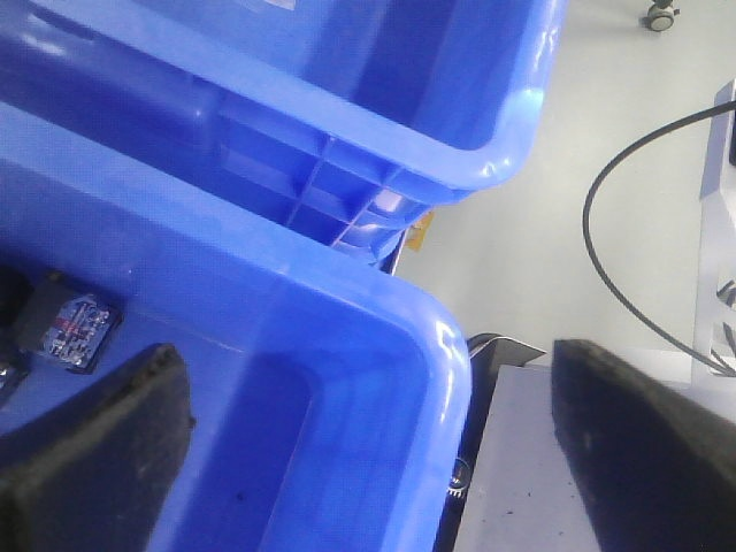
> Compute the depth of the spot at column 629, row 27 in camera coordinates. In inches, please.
Approximately 57.3 in.
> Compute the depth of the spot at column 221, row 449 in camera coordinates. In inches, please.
Approximately 12.2 in.
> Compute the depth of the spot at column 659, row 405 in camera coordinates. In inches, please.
Approximately 3.2 in.
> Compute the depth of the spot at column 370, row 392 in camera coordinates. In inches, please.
Approximately 9.3 in.
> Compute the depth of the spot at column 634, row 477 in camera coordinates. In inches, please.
Approximately 3.4 in.
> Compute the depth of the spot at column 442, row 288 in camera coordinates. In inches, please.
Approximately 45.1 in.
